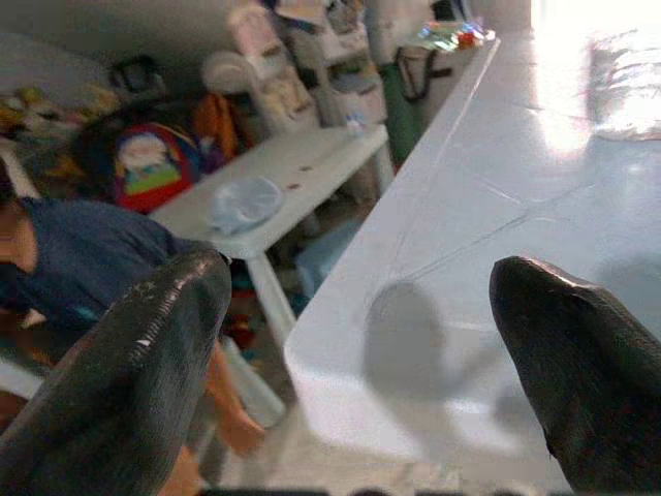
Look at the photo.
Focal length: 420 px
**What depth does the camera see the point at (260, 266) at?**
It's 90.5 cm away.

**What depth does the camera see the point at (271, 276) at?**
It's 92.5 cm away.

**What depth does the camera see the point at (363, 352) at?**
It's 17.6 cm away.

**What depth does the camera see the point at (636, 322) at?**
It's 6.6 cm away.

